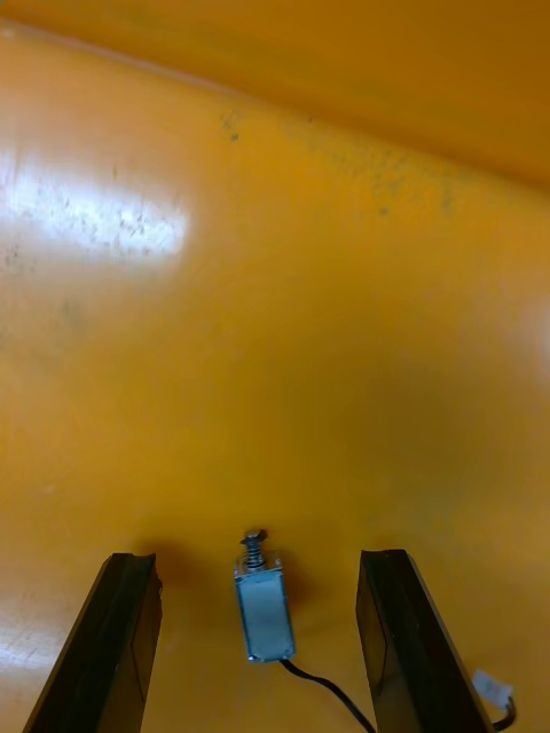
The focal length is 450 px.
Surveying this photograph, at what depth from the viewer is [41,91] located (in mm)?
98

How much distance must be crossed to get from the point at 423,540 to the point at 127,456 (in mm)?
76

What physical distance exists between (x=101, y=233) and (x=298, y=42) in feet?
0.18

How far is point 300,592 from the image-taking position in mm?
111

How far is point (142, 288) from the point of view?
103 millimetres

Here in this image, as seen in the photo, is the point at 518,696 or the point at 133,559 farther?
the point at 518,696

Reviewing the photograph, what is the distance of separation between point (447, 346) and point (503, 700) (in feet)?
0.31

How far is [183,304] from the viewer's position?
0.340 feet

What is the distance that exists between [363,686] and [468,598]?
0.04 meters

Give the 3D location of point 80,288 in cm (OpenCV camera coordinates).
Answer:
(-4.2, -1.5, 10.2)

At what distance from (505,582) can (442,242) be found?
8.7 cm

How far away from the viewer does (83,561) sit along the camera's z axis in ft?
0.35

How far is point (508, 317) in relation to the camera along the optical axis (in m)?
0.11

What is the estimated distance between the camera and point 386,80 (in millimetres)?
85

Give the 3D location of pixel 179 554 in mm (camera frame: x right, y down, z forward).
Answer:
(-21, 49, 109)

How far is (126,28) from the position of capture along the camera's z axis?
90 millimetres

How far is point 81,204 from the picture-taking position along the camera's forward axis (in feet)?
0.33

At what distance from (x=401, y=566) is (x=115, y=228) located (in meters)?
0.10

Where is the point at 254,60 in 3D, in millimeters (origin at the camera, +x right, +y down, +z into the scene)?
(-2, -59, 88)
